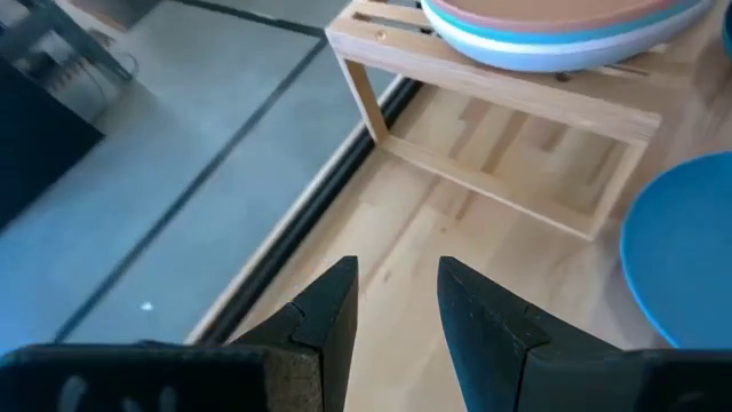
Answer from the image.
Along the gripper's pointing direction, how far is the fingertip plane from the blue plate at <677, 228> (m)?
I'd say 0.187 m.
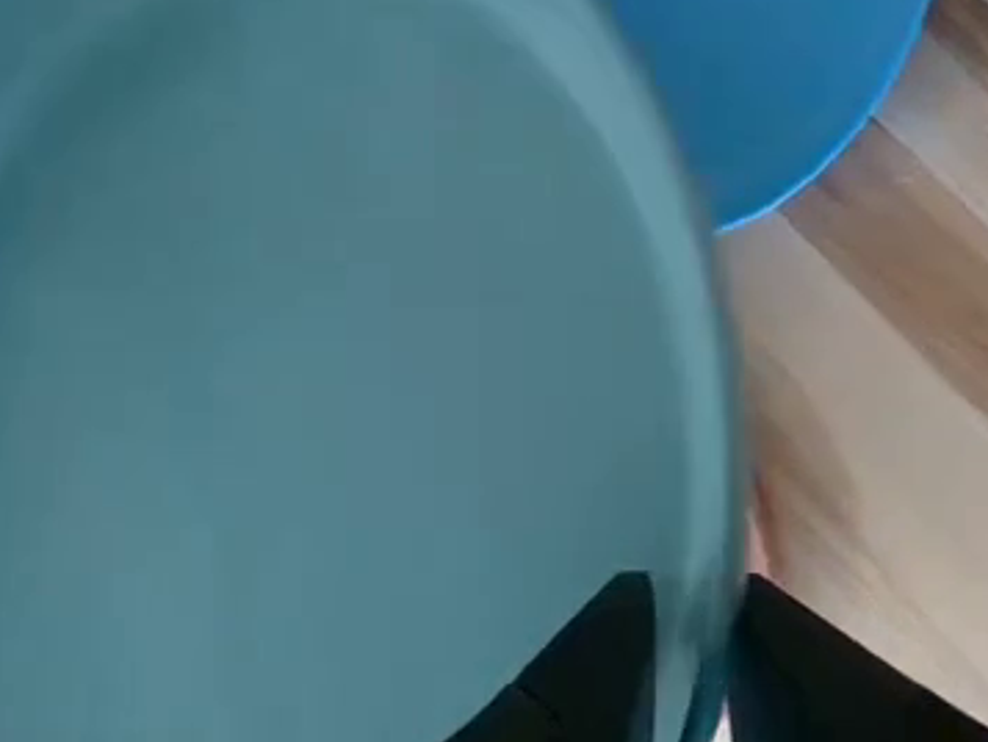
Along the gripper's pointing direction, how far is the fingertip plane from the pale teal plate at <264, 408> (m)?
I'd say 0.049 m.
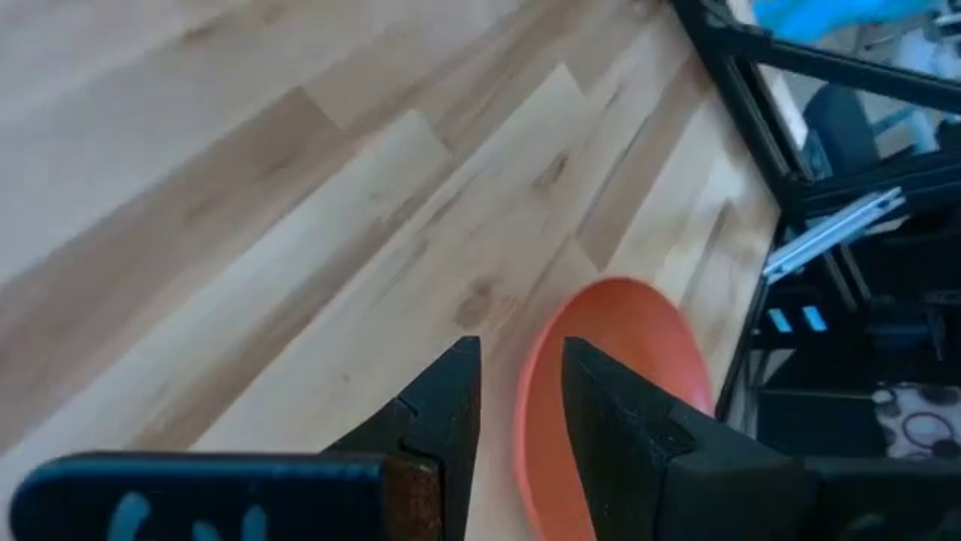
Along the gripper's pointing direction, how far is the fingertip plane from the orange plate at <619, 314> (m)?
I'd say 0.228 m.
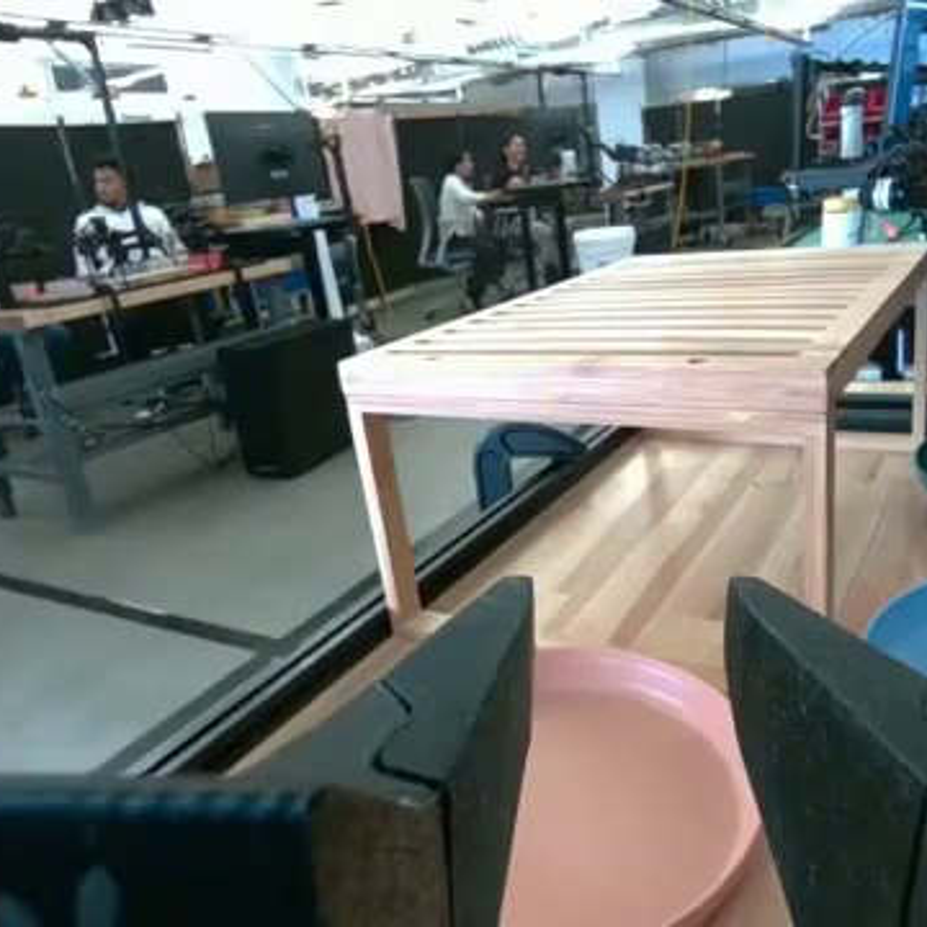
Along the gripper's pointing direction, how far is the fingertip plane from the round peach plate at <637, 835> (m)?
I'd say 0.166 m.
